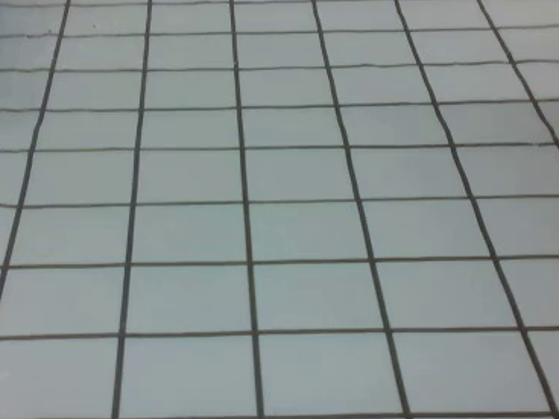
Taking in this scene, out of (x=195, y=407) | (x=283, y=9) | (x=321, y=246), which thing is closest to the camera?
(x=195, y=407)

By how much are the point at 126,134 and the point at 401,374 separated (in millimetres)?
193

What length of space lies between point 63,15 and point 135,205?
188 millimetres

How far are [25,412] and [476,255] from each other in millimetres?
197

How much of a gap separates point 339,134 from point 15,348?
0.202 meters

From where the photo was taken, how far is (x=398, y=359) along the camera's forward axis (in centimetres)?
34.5

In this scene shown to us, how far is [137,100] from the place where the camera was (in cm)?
47.8

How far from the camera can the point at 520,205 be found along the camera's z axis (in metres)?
0.426

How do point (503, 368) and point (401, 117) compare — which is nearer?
point (503, 368)

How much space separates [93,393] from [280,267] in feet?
0.326

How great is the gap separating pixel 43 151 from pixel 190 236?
0.095 metres

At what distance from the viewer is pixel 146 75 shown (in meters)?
0.499

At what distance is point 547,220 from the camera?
1.370ft

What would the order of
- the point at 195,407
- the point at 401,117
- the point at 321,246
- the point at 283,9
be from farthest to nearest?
the point at 283,9 > the point at 401,117 > the point at 321,246 > the point at 195,407

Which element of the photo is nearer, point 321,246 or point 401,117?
point 321,246

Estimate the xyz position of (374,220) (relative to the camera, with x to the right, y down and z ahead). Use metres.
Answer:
(0.042, 0.005, 0.411)

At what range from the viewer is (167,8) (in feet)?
1.843

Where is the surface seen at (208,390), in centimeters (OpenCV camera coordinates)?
(-2.5, 6.6, 32.7)

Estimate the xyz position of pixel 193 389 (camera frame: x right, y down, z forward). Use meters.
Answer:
(-0.031, 0.065, 0.328)

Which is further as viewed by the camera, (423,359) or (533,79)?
(533,79)

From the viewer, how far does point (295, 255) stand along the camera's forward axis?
15.33 inches

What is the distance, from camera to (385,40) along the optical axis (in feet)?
1.784

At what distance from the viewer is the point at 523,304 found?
37.4cm
